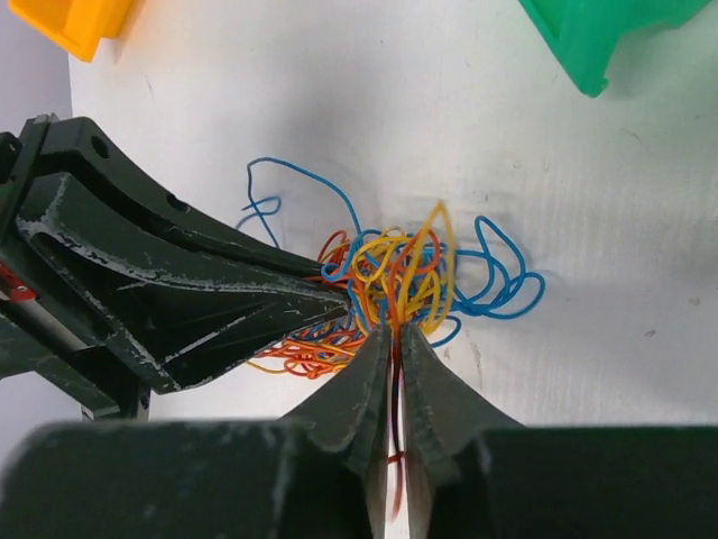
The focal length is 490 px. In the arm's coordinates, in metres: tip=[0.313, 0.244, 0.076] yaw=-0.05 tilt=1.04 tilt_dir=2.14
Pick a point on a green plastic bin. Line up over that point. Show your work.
Green plastic bin: at (582, 25)
Where the gripper would land: (505, 307)
Offset right in the image ≈ 0.049 m
Offset up in the image ≈ 0.082 m
Image right, in the arm's axes = (cos(yaw), sin(yaw)) = (cos(-0.05), sin(-0.05)) = (0.999, -0.050)
Image up, in the arm's axes = (-sin(yaw), cos(yaw)) = (0.050, 0.999)
Move = offset right * image right + offset up * image up = 0.049 * (0.999, -0.050) + 0.082 * (0.050, 0.999) = (0.053, 0.079) m
Goal = tip + move = (0.313, 0.244) + (0.053, 0.079) = (0.366, 0.323) m
Distance to move = sqrt(0.053^2 + 0.079^2) = 0.095 m
Lined up before moving (within 0.02 m)? 0.095 >= 0.02, so no
